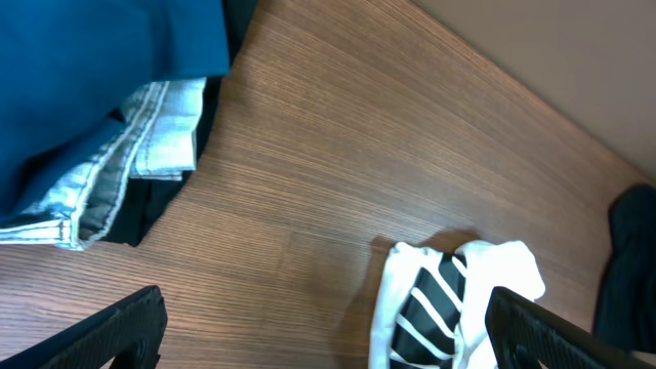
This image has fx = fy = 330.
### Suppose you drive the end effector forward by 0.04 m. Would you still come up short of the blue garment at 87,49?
yes

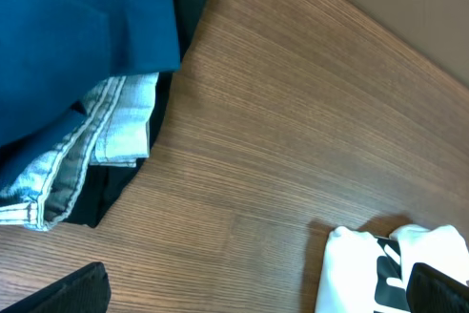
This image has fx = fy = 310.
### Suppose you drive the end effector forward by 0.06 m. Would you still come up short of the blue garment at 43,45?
yes

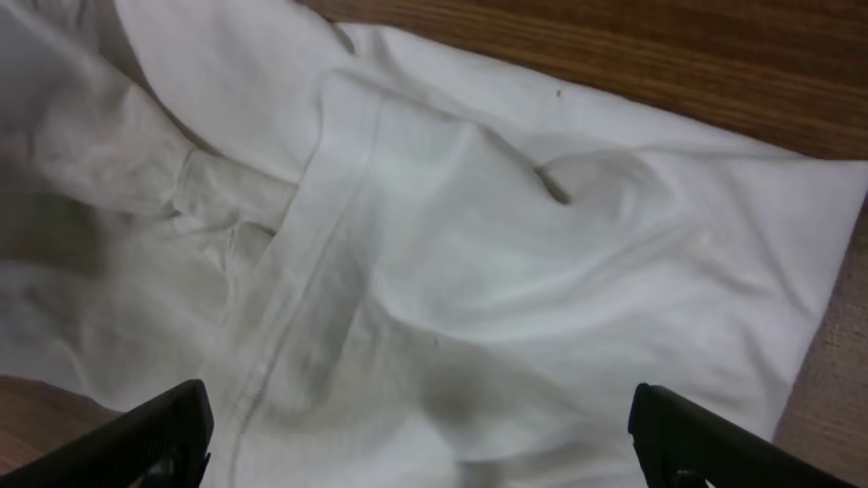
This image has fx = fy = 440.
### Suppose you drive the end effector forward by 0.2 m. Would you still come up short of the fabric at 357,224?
no

